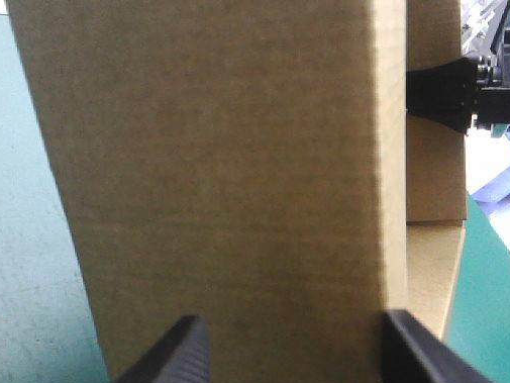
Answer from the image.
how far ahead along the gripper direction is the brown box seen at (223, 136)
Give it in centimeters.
About 1.2 cm.

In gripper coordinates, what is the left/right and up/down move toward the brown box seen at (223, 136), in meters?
0.017 m to the left, 0.049 m up.

